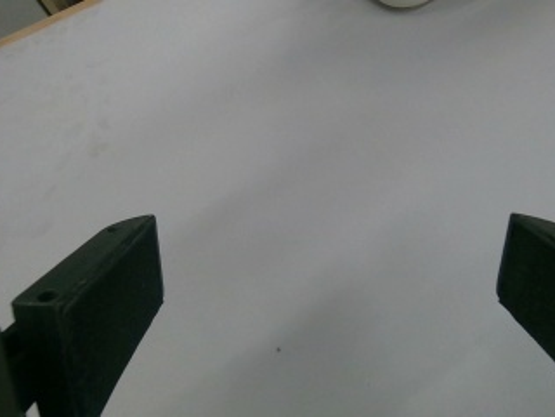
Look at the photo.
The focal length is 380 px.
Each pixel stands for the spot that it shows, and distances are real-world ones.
- Find the distance between the point at (x=505, y=117) and the point at (x=293, y=56).
- 5.0 inches or so.
- Which lies at a shorter distance from the camera: the point at (x=156, y=365) or the point at (x=73, y=275)?
- The point at (x=73, y=275) is the nearer one.
- From the camera, how far is the point at (x=150, y=108)?
- Its depth is about 9.3 inches.
- For this photo, is the point at (x=505, y=117) or the point at (x=293, y=56) closer to the camera?
- The point at (x=505, y=117), by the look of it.
- Using depth, how far is the point at (x=73, y=275) from the point at (x=150, y=108)?
- Estimated: 7.4 inches.
- Taking depth into account, what's the distance between the point at (x=156, y=365) and the point at (x=9, y=296)?
- Looks like 3.5 inches.
